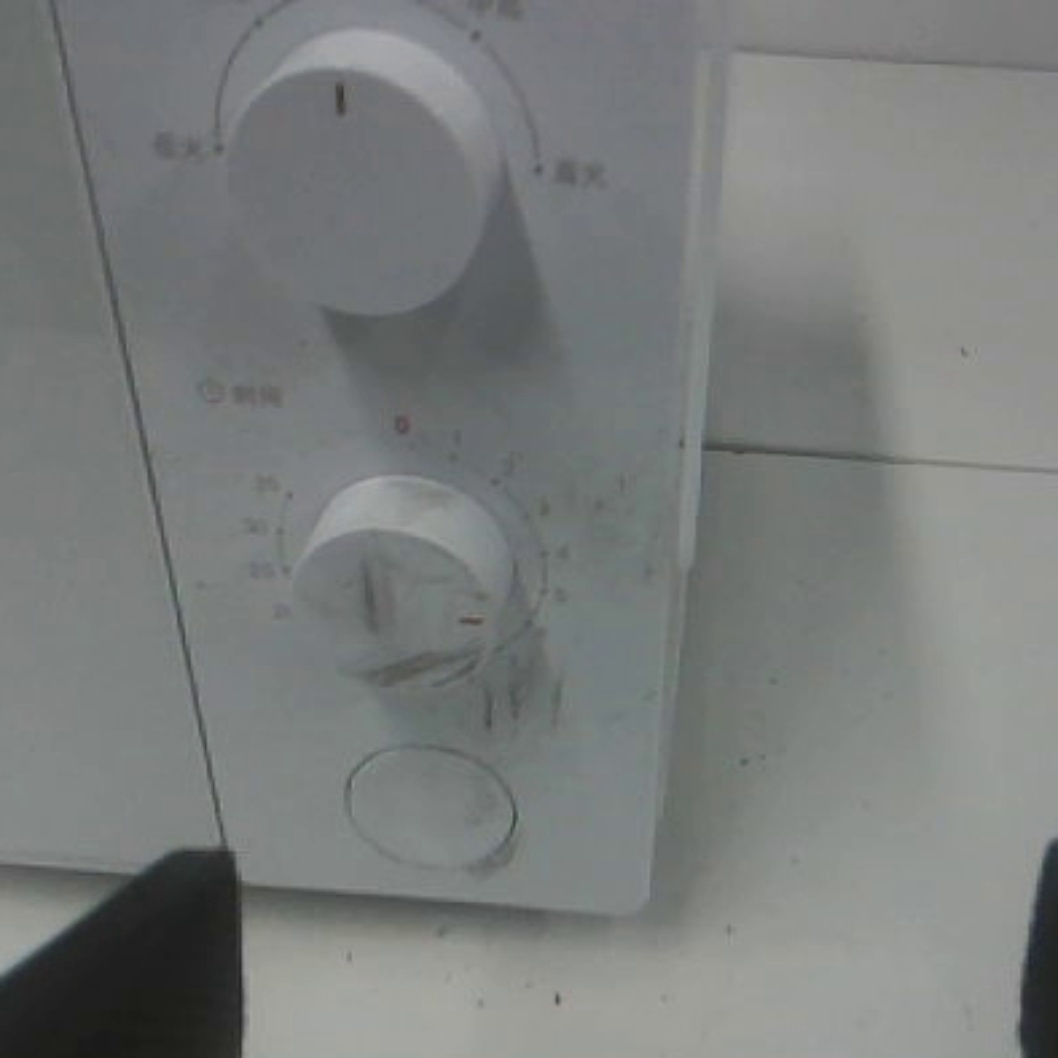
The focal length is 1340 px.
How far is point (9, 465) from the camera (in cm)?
24.6
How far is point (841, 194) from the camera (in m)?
0.792
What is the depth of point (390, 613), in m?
0.235
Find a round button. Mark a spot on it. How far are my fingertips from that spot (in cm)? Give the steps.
Where the fingertips would meet: at (637, 939), depth ≈ 12.0 cm
Round button: at (428, 798), depth ≈ 28.0 cm
Ahead = object depth - fingertip depth = 28.0 - 12.0 = 16.0 cm
Right of the fingertips ≈ -4.3 cm
Down from the fingertips ≈ 1.2 cm
Straight-line distance = √(ahead² + right² + down²) = √(16.0² + (-4.3)² + 1.2²) = 16.6 cm
